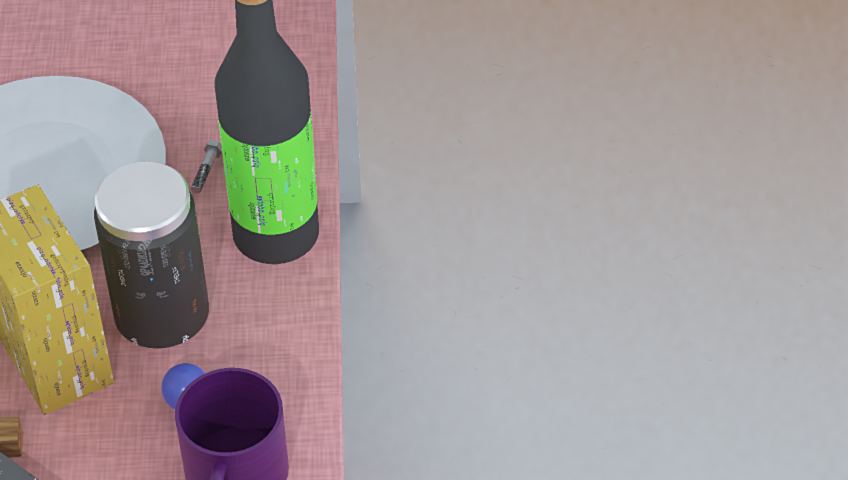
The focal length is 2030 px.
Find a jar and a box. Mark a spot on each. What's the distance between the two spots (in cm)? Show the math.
Jar: pixel (151, 254), depth ≈ 159.7 cm
Box: pixel (48, 304), depth ≈ 156.2 cm
Gap across the image ≈ 8.4 cm
Depth gap = 159.7 − 156.2 = 3.5 cm
Straight-line distance = √(gap across the image² + depth gap²) = √(8.4² + 3.5²) = 9.1 cm
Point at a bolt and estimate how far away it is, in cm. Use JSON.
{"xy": [206, 164], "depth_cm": 181.4}
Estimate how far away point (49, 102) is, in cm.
186.8
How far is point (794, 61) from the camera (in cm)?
297.0
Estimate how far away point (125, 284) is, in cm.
163.1
